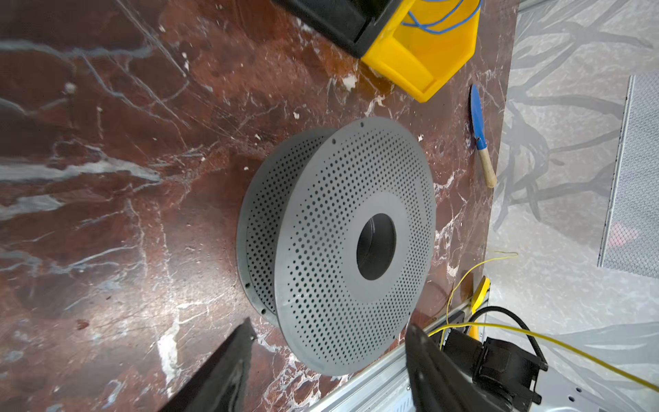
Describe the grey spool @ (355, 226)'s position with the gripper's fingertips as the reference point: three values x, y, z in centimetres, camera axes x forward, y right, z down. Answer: 8.2, 2.2, -3.5
